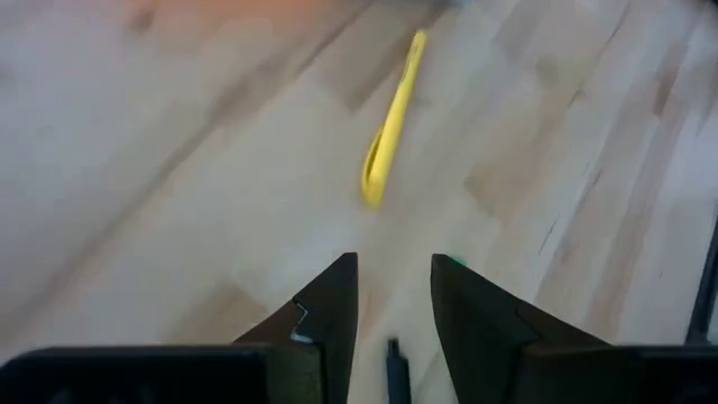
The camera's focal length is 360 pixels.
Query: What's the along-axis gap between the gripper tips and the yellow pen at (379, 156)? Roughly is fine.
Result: Roughly 13 cm.
